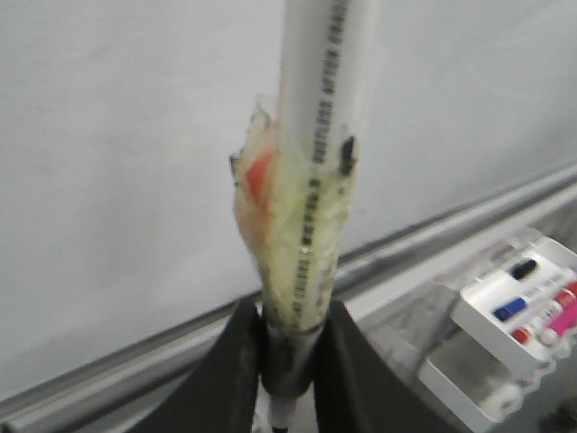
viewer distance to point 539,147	340 mm
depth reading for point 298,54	63 mm
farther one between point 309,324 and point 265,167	Point 309,324
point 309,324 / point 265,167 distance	37 mm
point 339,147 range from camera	69 mm
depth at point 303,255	80 mm
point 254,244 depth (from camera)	84 mm
